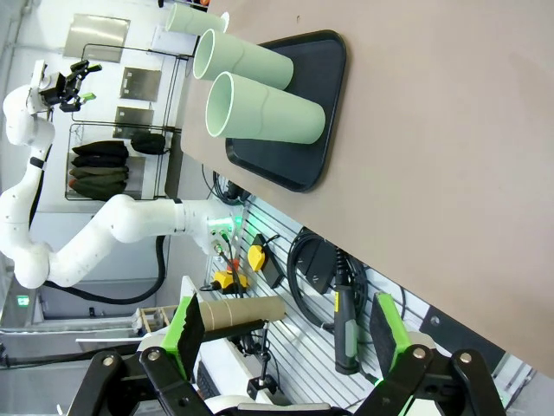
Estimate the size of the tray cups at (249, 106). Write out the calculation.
Physical span: about 17.2 cm
Edge pixels: (206, 103), (324, 113)
Apparent span = sqrt((324 - 206)^2 + (113 - 103)^2) = 118 px
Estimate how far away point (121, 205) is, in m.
0.801
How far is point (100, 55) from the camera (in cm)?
324.2
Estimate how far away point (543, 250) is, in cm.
21.0
